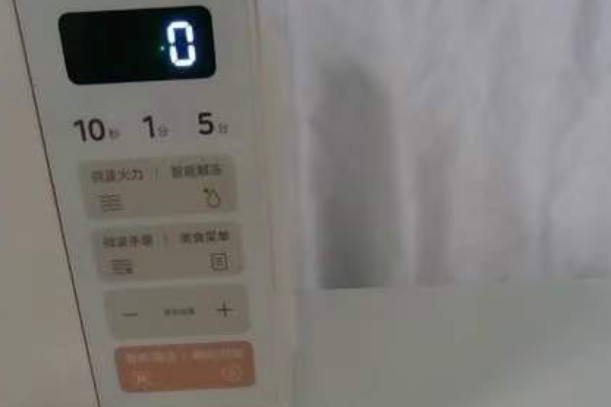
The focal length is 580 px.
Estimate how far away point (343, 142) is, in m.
0.557
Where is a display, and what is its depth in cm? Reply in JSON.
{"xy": [135, 44], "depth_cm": 20.0}
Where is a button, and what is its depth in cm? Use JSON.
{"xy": [161, 312], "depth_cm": 23.7}
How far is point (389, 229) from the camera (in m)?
0.587
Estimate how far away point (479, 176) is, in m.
0.569
